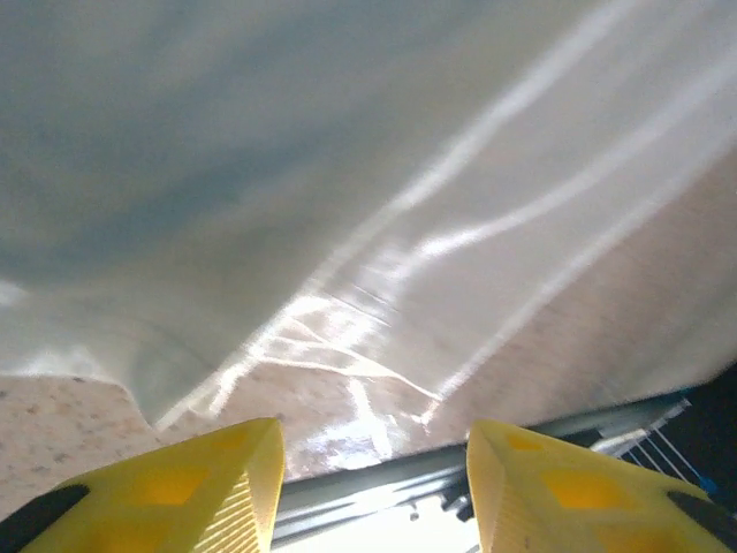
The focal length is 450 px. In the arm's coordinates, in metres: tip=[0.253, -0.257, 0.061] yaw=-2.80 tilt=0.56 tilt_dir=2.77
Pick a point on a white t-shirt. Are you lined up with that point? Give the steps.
White t-shirt: at (346, 173)
Spot straight below the gripper: (293, 272)
Gap right in the picture: about 0.017 m
Gap up in the picture: about 0.028 m
Picture right, in the arm's axes = (cos(yaw), sin(yaw)) = (cos(-2.80), sin(-2.80)) = (-0.942, -0.335)
Picture up, in the arm's axes = (-sin(yaw), cos(yaw)) = (0.335, -0.942)
Move = gap right * picture right + gap up * picture up = 0.017 * (-0.942, -0.335) + 0.028 * (0.335, -0.942) = (-0.007, -0.032) m
New position = tip + move = (0.253, -0.257) + (-0.007, -0.032) = (0.246, -0.289) m
Distance to move = sqrt((-0.007)^2 + (-0.032)^2) = 0.033 m
Lined up (within 0.02 m)? 0.033 >= 0.02, so no
